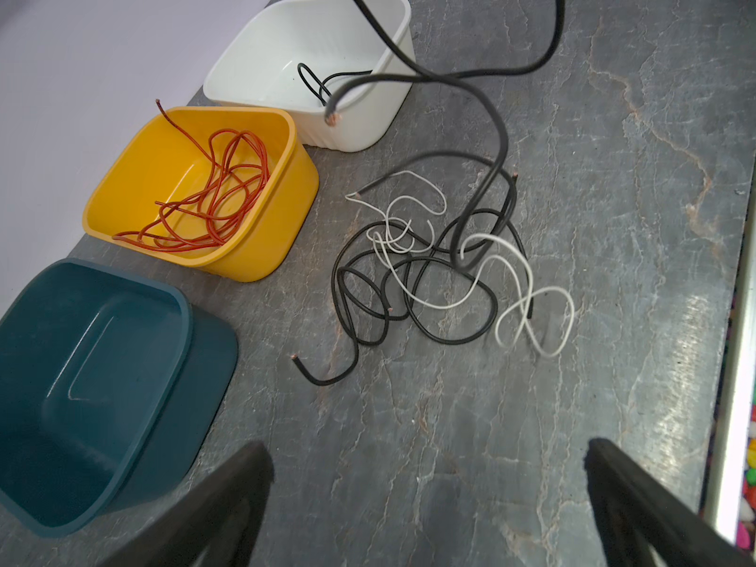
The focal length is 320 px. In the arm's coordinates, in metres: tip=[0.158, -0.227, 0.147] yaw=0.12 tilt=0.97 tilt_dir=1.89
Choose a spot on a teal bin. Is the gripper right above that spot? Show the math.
Teal bin: at (98, 374)
Where the gripper would land: (475, 459)
Offset right in the picture ≈ -0.383 m
Offset up in the picture ≈ 0.076 m
Picture right, in the arm's axes = (cos(yaw), sin(yaw)) = (cos(0.12), sin(0.12)) = (0.993, 0.120)
Picture up, in the arm's axes = (-sin(yaw), cos(yaw)) = (-0.120, 0.993)
Move = offset right · picture right + offset up · picture up = -0.383 · (0.993, 0.120) + 0.076 · (-0.120, 0.993) = (-0.389, 0.030) m
Goal = tip + move = (0.158, -0.227) + (-0.389, 0.030) = (-0.231, -0.197) m
Length of the move = √((-0.389)² + 0.030²) = 0.390 m
Lined up (within 0.02 m)? 0.390 ≥ 0.02, so no
